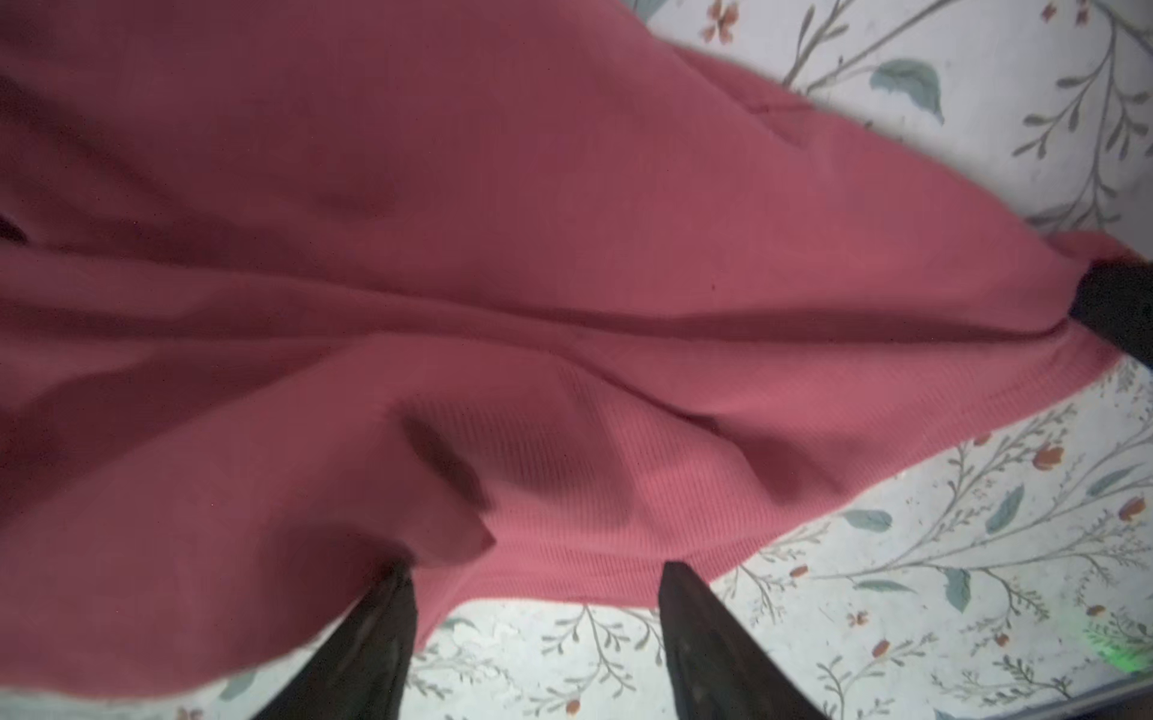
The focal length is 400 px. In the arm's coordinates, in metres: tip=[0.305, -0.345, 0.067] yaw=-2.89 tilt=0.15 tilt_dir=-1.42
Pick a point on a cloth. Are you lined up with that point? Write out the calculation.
Cloth: at (462, 288)
Spot straight below the gripper: (541, 514)
Gap right in the image ≈ -0.023 m
Gap up in the image ≈ 0.058 m
Image right, in the arm's axes = (cos(yaw), sin(yaw)) = (cos(-2.89), sin(-2.89)) = (-0.969, -0.249)
Image up, in the arm's axes = (-sin(yaw), cos(yaw)) = (0.249, -0.969)
Move = gap right * image right + gap up * image up = -0.023 * (-0.969, -0.249) + 0.058 * (0.249, -0.969) = (0.037, -0.050) m
Target = tip + move = (0.305, -0.345) + (0.037, -0.050) = (0.342, -0.395) m
Distance to move = sqrt(0.037^2 + (-0.050)^2) = 0.062 m
Lined up (within 0.02 m)? 0.062 >= 0.02, so no
